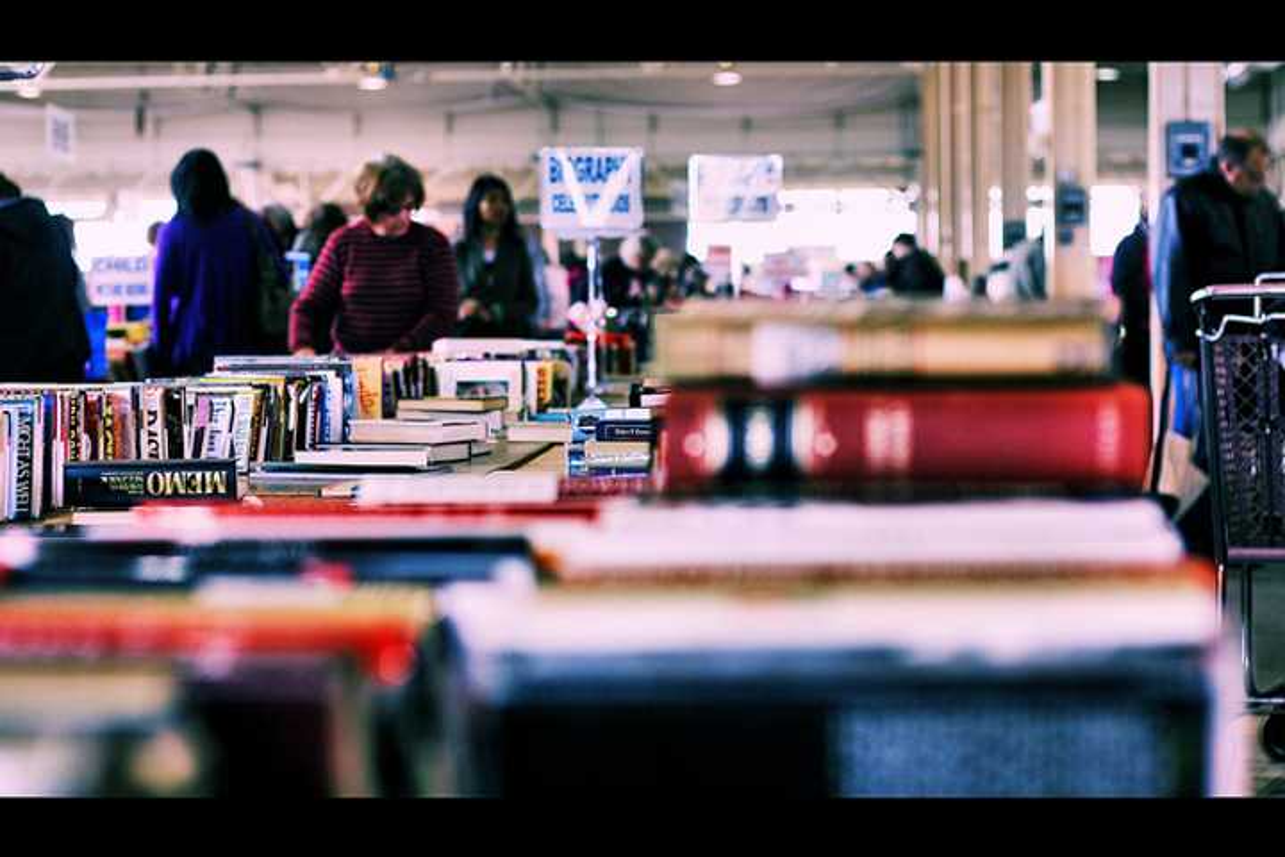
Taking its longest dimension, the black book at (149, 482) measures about 0.7 ft.
